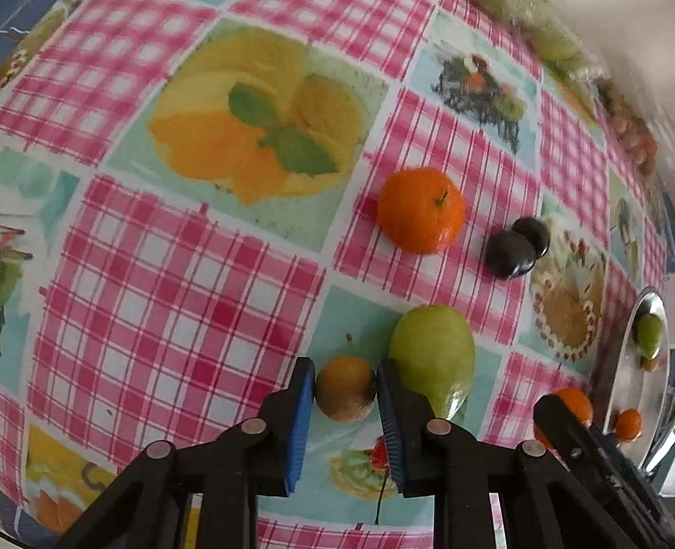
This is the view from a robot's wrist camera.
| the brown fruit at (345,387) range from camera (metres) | 0.113 |
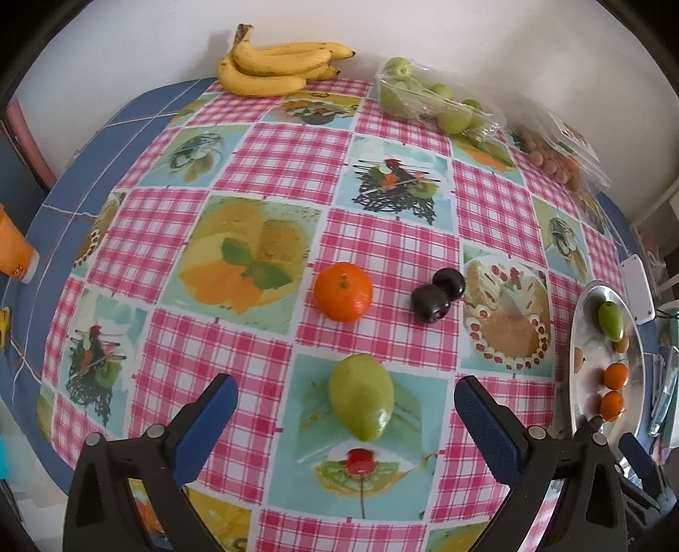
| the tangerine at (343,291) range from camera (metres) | 0.159 |
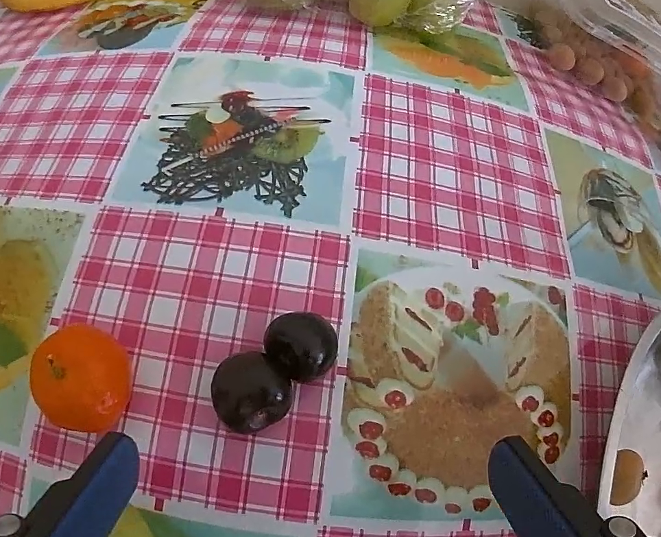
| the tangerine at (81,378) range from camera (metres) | 0.117 |
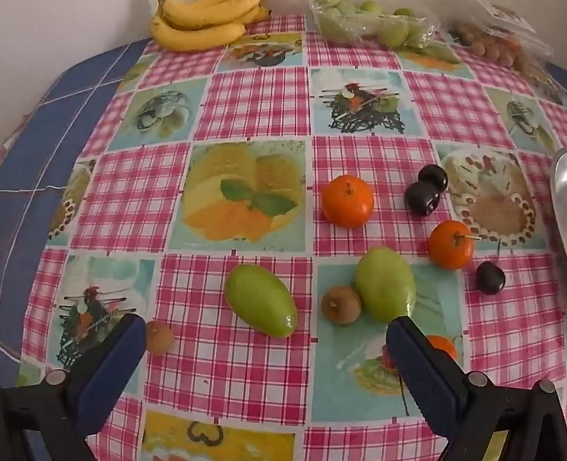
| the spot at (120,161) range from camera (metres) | 0.278 |
